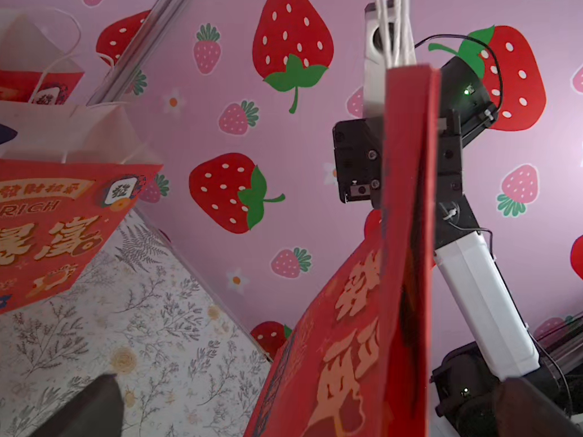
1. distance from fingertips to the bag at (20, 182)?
I'd put it at 39.5 cm.
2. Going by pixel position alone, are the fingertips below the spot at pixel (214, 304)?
Yes.
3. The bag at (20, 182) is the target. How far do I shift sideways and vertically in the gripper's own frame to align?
Go 28.7 cm left and 8.1 cm down.
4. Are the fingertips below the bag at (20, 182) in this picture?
Yes.
